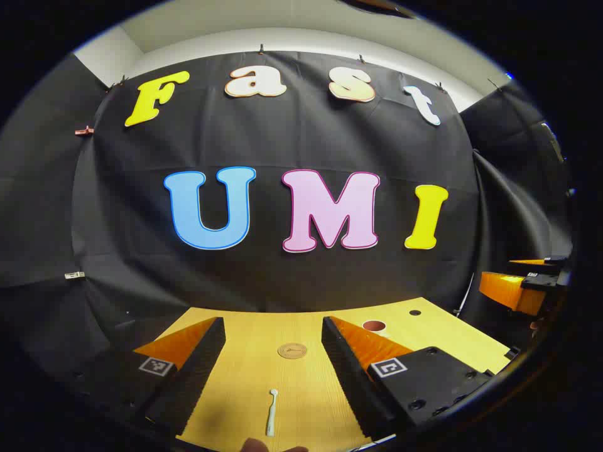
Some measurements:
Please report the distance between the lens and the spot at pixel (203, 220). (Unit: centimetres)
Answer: 63.0 centimetres.
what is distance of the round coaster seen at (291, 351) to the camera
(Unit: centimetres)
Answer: 51.6 centimetres.
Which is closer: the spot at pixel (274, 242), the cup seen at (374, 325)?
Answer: The cup seen at (374, 325).
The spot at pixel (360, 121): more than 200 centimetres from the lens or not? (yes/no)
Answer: No.
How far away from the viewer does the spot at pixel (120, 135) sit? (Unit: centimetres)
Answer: 51.4 centimetres.
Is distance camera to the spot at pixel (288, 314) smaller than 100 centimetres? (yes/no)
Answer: Yes.
